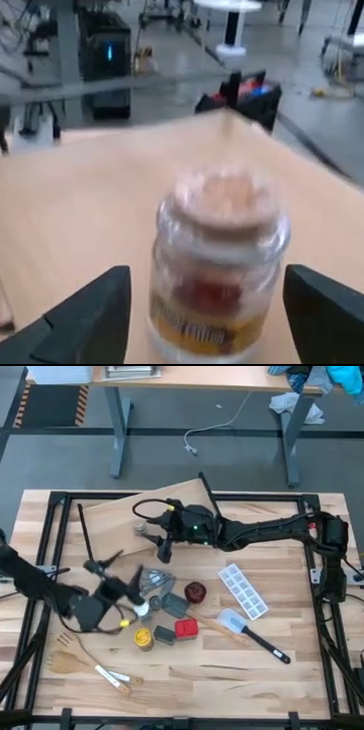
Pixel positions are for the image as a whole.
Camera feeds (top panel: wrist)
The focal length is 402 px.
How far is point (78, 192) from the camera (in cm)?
20.9
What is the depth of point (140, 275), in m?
0.16
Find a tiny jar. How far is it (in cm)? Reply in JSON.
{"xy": [216, 271], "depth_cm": 9.8}
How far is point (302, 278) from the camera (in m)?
0.10
